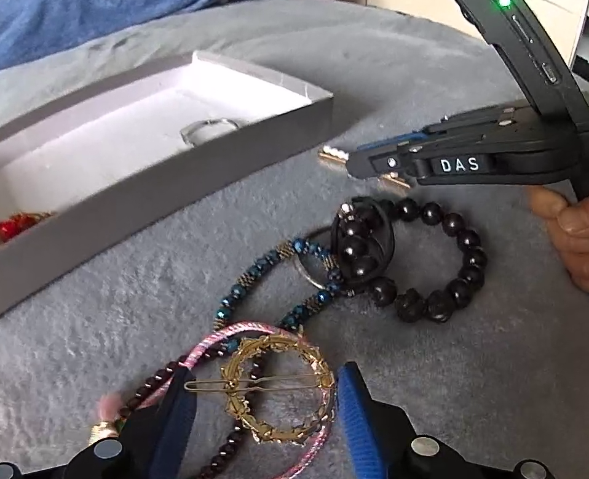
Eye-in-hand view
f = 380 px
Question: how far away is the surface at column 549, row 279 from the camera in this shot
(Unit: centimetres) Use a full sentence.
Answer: The range from the camera to the surface at column 549, row 279 is 18 centimetres.

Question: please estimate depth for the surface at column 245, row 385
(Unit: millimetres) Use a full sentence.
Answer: The surface at column 245, row 385 is at a depth of 138 millimetres.

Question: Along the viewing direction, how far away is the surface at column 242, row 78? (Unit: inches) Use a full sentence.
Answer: Relative to the camera, the surface at column 242, row 78 sits at a depth of 13 inches.

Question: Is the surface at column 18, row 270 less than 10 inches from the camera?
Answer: yep

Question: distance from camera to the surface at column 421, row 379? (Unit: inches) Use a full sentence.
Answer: Looking through the camera, the surface at column 421, row 379 is about 6 inches away.

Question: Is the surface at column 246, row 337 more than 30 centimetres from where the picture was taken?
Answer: nope

